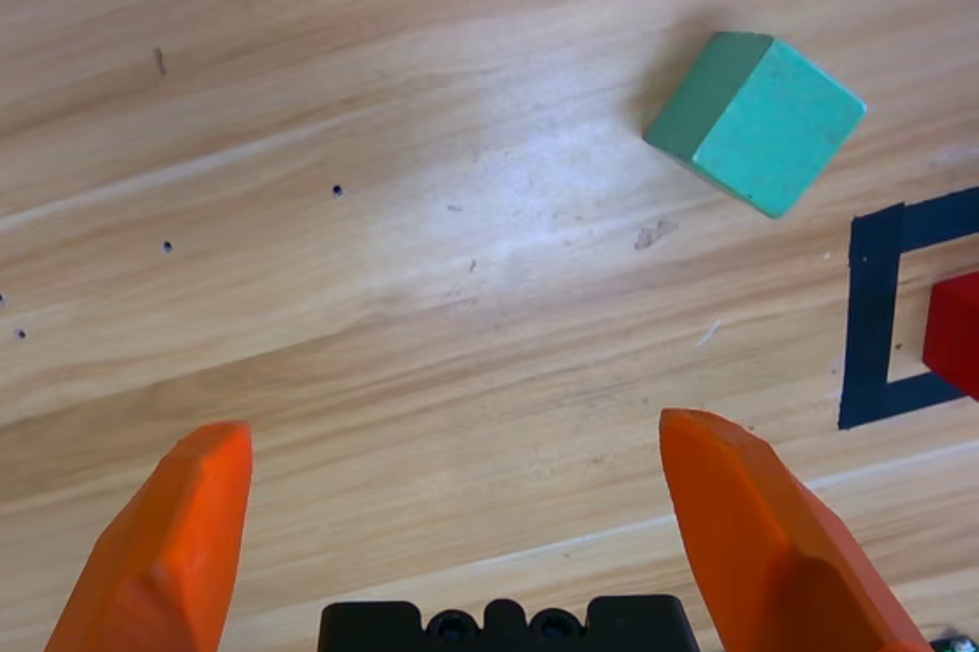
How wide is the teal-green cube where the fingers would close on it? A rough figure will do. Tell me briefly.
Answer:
roughly 5 cm
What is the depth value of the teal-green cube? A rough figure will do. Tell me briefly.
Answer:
The teal-green cube sits about 21 cm away.
